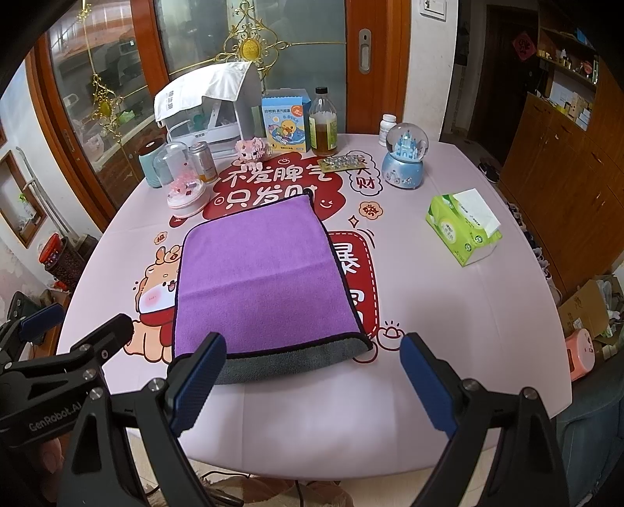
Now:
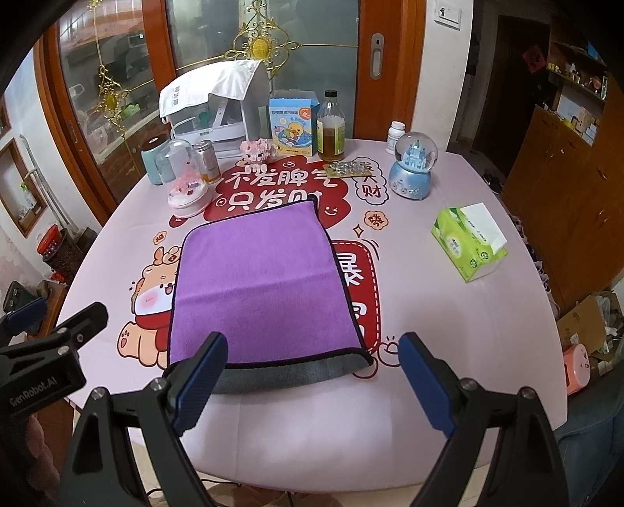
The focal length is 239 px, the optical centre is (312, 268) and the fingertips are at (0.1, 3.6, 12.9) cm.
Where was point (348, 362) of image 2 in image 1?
[348, 347]
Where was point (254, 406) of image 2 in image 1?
[258, 395]
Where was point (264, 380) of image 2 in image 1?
[267, 367]
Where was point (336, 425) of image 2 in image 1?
[339, 412]
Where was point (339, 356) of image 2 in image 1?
[339, 341]
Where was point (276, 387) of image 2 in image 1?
[278, 374]
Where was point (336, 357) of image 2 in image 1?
[336, 342]
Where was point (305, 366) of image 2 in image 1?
[306, 352]
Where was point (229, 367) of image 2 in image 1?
[232, 357]
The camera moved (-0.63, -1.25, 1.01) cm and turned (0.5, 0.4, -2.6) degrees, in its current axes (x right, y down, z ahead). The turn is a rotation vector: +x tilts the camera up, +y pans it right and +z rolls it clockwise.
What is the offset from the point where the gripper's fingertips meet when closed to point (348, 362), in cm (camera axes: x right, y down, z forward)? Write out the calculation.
Same point in image 1: (348, 347)
Lens distortion: too large to triangulate
Depth ~ 28.5 cm
Right of the camera ~ 4.6 cm
Down from the camera ~ 12.0 cm
From the fingertips = (right, down, depth) - fingertips = (4.6, 12.0, 28.5) - (0.1, 3.6, 12.9) = (4.5, 8.4, 15.6) cm
Would the fingertips close on that exact spot? no
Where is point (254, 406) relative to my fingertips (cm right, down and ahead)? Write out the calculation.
Same point in image 1: (258, 395)
Lens distortion: too large to triangulate
Depth ~ 26.9 cm
Right of the camera ~ -7.7 cm
Down from the camera ~ 18.2 cm
From the fingertips = (right, down, depth) - fingertips = (-7.7, 18.2, 26.9) - (0.1, 3.6, 12.9) = (-7.8, 14.6, 14.0) cm
Would the fingertips close on that exact spot? no
